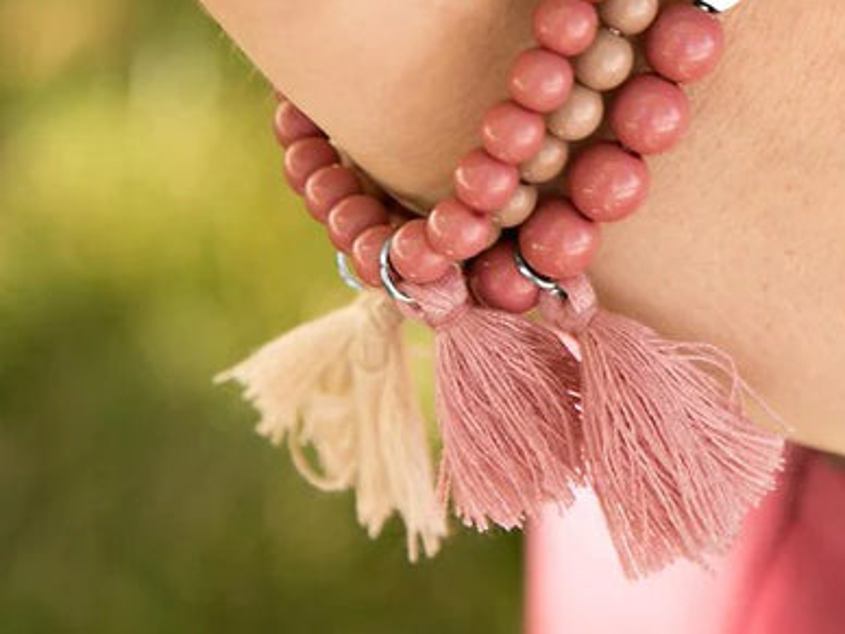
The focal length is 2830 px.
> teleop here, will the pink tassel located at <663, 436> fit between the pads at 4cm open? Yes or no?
Yes.
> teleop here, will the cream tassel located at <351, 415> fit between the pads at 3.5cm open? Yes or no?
Yes.
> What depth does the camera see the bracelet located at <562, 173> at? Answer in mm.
The camera is 270mm from the bracelet located at <562, 173>.
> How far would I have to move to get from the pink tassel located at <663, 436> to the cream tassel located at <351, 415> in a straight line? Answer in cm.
About 3.8cm, straight-line.
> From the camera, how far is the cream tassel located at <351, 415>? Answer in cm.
I'd estimate 29.4cm.
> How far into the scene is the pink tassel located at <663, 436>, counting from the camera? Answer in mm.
Somewhere near 273mm.
